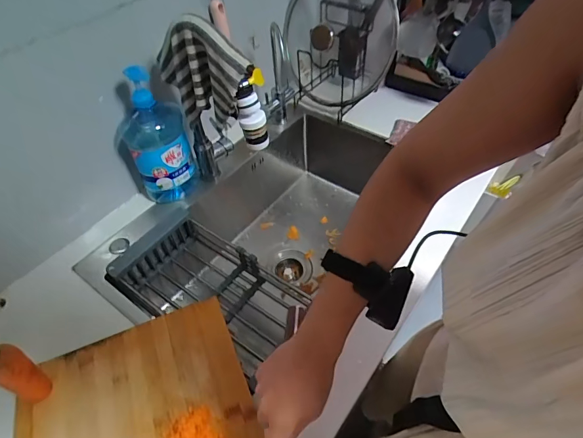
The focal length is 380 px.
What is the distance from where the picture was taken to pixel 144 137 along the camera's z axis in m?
0.694

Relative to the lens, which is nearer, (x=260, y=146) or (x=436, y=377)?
(x=436, y=377)

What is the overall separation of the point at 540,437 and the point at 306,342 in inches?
8.69

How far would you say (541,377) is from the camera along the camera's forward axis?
24.8 cm

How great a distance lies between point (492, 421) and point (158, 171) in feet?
2.169

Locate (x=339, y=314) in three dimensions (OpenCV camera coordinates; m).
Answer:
(0.051, 0.100, 0.398)

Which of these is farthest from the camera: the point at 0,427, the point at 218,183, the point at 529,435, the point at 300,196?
the point at 300,196

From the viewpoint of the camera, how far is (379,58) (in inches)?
40.32

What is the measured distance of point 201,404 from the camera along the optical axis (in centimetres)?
52.6

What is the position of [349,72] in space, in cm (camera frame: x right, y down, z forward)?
(15.7, -39.5, 102.0)

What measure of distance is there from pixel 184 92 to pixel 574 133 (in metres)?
0.564

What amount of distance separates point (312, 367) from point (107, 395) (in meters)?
0.324

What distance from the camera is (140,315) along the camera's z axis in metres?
0.657

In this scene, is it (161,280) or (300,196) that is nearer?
(161,280)

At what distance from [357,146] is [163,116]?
573 millimetres

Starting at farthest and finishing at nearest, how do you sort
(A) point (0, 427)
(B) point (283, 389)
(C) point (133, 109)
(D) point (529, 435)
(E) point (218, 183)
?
1. (E) point (218, 183)
2. (C) point (133, 109)
3. (A) point (0, 427)
4. (B) point (283, 389)
5. (D) point (529, 435)

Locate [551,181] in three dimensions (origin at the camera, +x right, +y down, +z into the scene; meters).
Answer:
(0.163, -0.023, 0.237)

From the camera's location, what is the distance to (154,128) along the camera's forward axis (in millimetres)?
699

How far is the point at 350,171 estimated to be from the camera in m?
1.132

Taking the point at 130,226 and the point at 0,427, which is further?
the point at 130,226

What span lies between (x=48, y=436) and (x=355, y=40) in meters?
1.012

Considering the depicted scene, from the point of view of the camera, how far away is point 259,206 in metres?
1.064

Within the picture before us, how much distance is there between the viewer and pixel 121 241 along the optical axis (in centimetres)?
73.3
